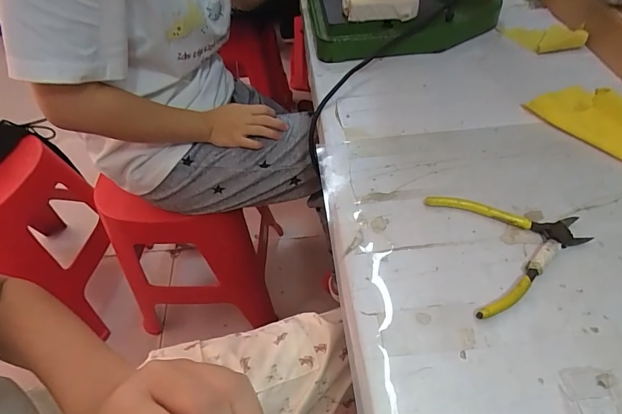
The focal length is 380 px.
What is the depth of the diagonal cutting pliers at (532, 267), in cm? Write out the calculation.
Edge pixels: (425, 199), (593, 237)
Physical size across the view ≈ 16.7 cm
Size in pixels = sqrt((593 - 425)^2 + (237 - 199)^2) = 172 px
Distance from the camera = focal length * physical size / size in pixels = 380 * 16.7 / 172 = 36.9 cm
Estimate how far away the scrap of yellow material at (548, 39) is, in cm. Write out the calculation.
Edge pixels: (507, 38), (587, 32)
Physical size across the view ≈ 13.0 cm
Size in pixels = sqrt((587 - 507)^2 + (38 - 32)^2) = 80 px
Distance from the camera = focal length * physical size / size in pixels = 380 * 13.0 / 80 = 61.8 cm
